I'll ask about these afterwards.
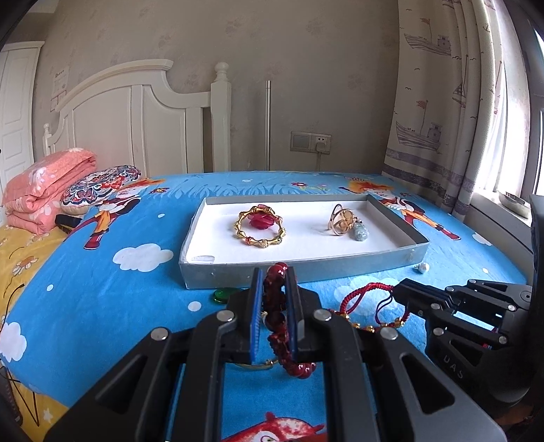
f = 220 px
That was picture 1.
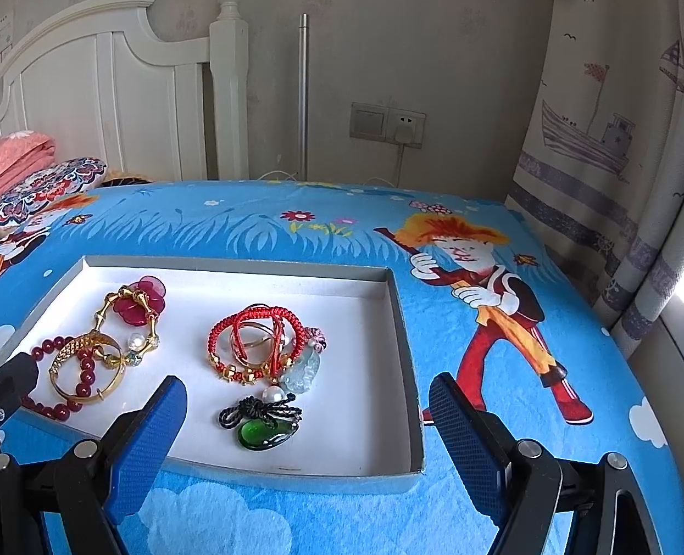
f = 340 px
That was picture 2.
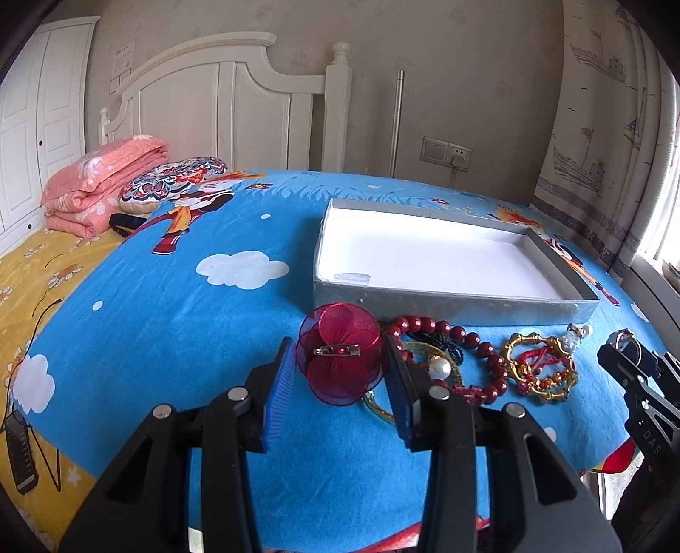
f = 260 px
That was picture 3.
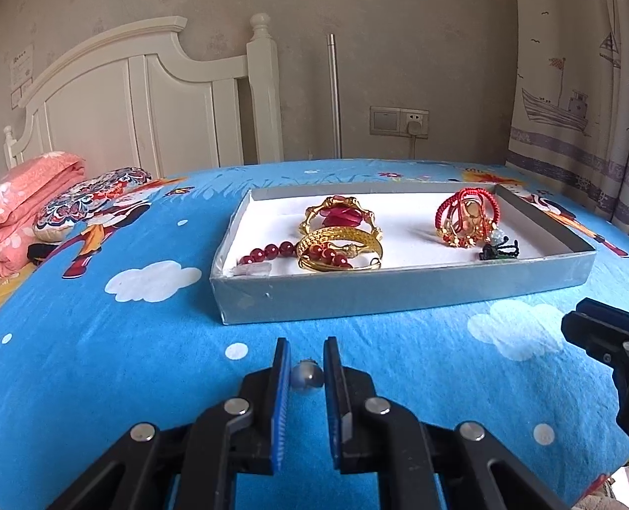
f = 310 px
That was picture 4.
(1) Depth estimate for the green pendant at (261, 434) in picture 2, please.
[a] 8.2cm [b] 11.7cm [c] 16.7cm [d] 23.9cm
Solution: [c] 16.7cm
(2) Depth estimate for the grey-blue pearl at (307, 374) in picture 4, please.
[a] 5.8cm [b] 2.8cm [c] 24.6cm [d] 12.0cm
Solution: [d] 12.0cm
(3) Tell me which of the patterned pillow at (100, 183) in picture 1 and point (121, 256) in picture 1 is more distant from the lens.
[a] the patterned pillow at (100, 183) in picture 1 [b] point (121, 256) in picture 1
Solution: [a] the patterned pillow at (100, 183) in picture 1
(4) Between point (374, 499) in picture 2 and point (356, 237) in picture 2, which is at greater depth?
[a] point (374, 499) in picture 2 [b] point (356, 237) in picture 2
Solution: [b] point (356, 237) in picture 2
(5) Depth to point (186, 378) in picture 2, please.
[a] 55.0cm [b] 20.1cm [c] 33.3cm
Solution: [b] 20.1cm
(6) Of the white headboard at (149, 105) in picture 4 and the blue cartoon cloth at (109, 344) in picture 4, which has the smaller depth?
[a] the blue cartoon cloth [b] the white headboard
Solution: [a] the blue cartoon cloth
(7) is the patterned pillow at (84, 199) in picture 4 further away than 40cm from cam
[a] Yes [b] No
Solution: [a] Yes
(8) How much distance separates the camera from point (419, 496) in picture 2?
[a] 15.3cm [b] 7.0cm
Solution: [a] 15.3cm
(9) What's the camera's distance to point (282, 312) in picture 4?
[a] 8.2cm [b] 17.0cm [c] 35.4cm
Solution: [b] 17.0cm
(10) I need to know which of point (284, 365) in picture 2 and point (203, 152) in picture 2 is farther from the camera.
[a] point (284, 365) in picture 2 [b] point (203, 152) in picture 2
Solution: [b] point (203, 152) in picture 2
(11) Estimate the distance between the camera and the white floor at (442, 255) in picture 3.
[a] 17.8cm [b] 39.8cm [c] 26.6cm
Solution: [c] 26.6cm
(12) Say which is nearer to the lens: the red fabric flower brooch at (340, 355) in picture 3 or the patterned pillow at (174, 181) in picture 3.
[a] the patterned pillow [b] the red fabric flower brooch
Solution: [b] the red fabric flower brooch
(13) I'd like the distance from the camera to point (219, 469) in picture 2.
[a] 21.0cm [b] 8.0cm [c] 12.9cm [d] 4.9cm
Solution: [c] 12.9cm
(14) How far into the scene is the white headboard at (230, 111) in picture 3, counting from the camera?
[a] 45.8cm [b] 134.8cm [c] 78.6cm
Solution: [c] 78.6cm
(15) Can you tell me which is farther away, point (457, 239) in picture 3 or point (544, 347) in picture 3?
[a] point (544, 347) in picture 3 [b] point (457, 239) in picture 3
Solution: [b] point (457, 239) in picture 3
